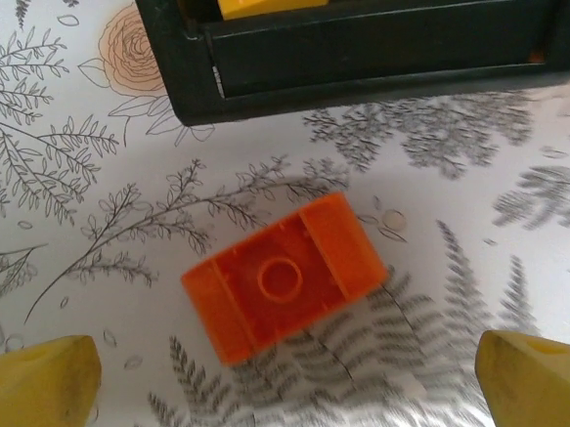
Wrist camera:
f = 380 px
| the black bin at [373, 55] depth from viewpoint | 105 millimeters. |
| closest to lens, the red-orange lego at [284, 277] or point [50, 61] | The red-orange lego at [284, 277]. |
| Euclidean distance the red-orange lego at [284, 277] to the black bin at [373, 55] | 69 millimeters. |
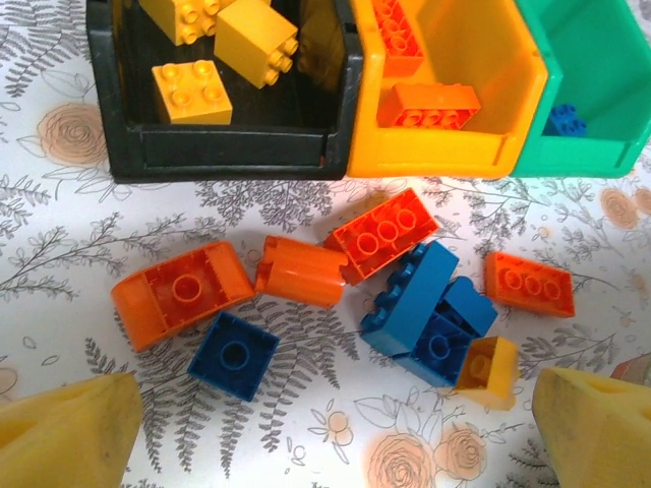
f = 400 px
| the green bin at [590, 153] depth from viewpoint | 286 millimeters. |
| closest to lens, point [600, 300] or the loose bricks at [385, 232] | The loose bricks at [385, 232]. |
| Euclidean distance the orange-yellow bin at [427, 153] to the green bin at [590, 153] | 141 millimeters. |
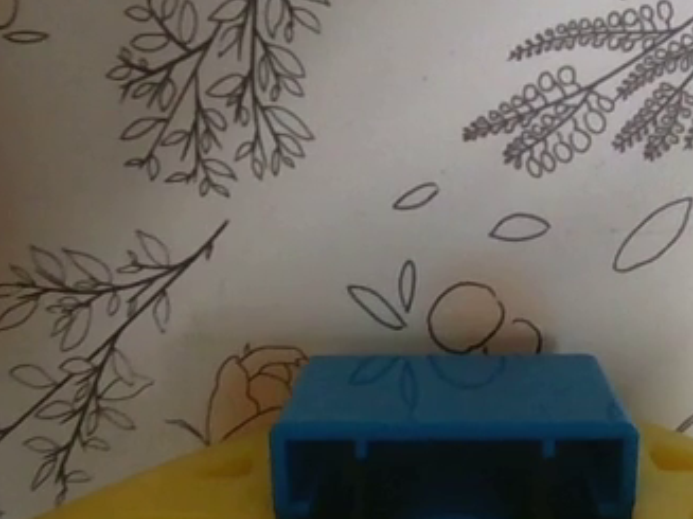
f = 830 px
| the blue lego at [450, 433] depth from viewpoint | 75 millimeters. |
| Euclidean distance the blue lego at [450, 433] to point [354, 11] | 46 millimeters. |
